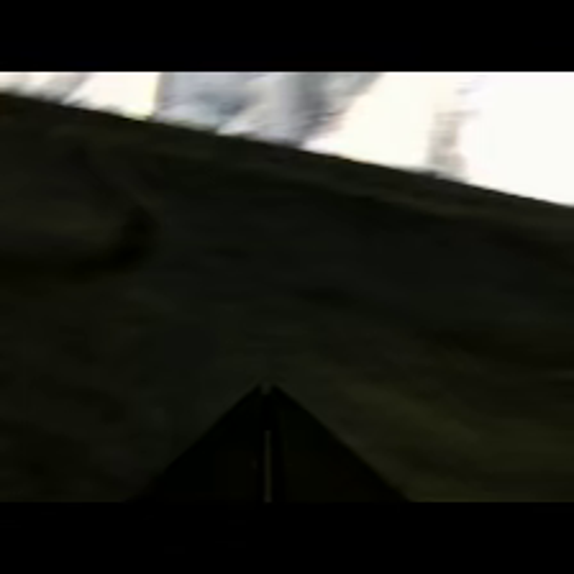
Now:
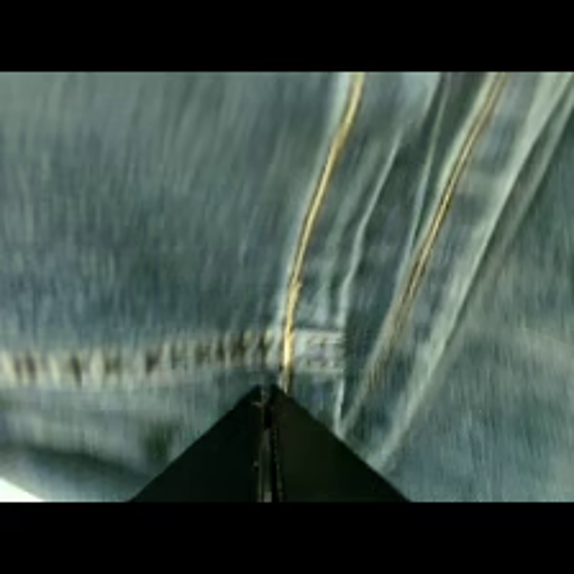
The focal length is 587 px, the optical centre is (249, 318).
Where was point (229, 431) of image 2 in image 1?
on the gripper
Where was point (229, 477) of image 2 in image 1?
on the gripper
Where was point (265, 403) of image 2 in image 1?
on the gripper
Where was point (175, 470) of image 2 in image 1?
on the gripper
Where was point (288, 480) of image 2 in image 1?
on the gripper
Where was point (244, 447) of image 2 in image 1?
on the gripper
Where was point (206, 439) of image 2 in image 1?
on the gripper
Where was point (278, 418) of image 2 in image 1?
on the gripper
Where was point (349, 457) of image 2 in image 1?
on the gripper
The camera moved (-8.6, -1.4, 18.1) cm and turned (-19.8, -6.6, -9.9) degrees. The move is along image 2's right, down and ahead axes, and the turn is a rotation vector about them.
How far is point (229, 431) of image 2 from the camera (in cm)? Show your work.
Same point in image 1: it moves with the camera, so can't triangulate
Depth by eye ≈ 15.5 cm
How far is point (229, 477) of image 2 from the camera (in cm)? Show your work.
Same point in image 1: it moves with the camera, so can't triangulate
Depth by eye ≈ 13.3 cm
